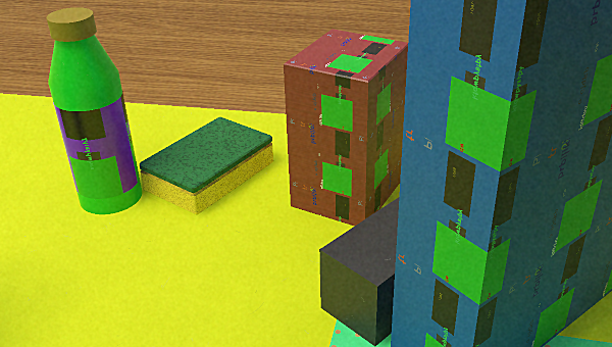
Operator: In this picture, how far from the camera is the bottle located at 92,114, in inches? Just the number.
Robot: 18.6
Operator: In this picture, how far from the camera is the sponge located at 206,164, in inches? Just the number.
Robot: 20.7
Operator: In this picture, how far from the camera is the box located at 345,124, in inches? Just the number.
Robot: 17.9
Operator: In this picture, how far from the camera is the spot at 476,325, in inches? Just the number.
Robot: 12.7
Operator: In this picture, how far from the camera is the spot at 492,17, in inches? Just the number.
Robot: 9.8
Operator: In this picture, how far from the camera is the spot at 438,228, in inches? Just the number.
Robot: 12.6
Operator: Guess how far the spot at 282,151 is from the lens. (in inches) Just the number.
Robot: 23.2
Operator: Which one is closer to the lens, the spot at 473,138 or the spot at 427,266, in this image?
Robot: spot at 473,138
